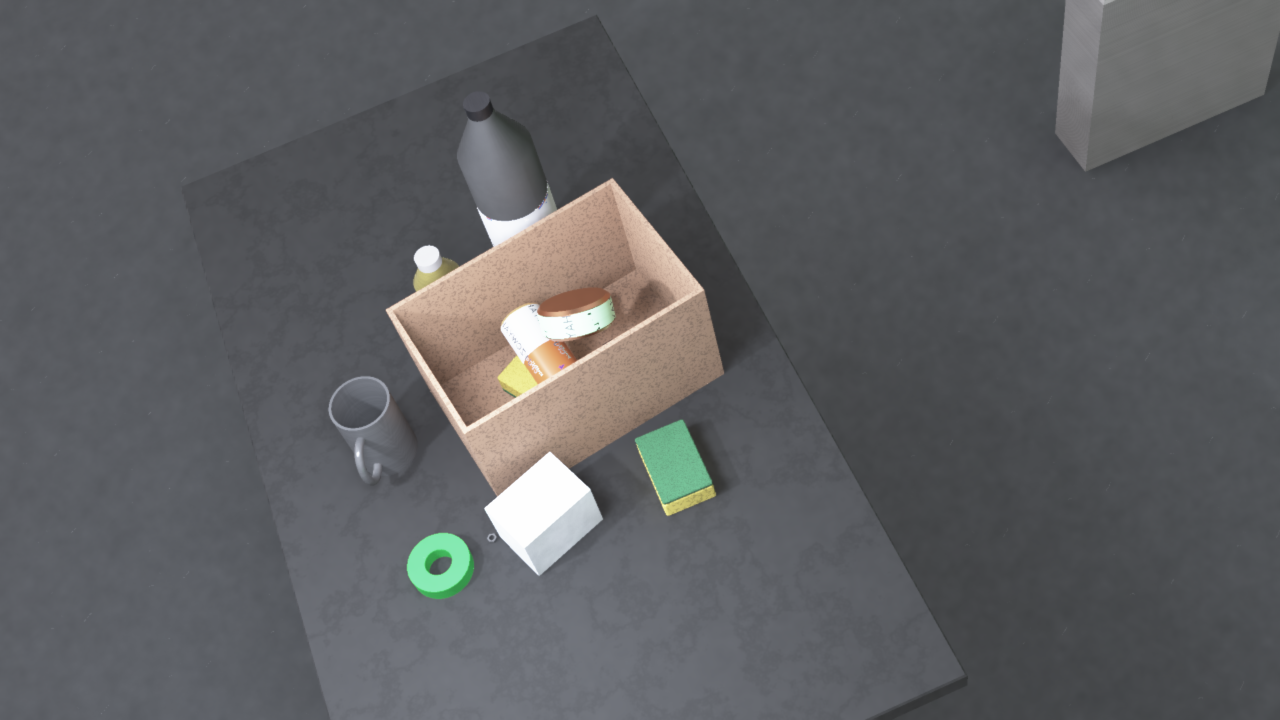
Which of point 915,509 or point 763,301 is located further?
point 763,301

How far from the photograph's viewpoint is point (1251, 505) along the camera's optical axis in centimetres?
227.9

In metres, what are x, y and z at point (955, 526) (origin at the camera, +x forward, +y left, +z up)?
(2.345, -0.491, -0.259)

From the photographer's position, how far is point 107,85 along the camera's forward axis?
10.651 ft

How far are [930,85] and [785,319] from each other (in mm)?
584

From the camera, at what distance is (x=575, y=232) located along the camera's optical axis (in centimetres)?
175.9

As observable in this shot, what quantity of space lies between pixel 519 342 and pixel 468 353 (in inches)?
4.54

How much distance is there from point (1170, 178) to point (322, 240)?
1498 millimetres

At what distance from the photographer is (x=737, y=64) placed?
9.700ft

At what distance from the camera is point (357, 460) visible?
168.7 cm

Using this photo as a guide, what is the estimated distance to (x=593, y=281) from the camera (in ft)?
6.042

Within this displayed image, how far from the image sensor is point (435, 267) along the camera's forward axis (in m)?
1.753

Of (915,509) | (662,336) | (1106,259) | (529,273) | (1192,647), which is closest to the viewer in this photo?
(662,336)

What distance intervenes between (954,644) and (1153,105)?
1.015m

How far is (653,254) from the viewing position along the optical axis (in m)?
1.731

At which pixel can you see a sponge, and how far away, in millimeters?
[675, 467], 1673 millimeters

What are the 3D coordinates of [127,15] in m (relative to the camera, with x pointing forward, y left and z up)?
(3.361, 1.144, 0.769)

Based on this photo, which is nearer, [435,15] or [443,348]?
[443,348]
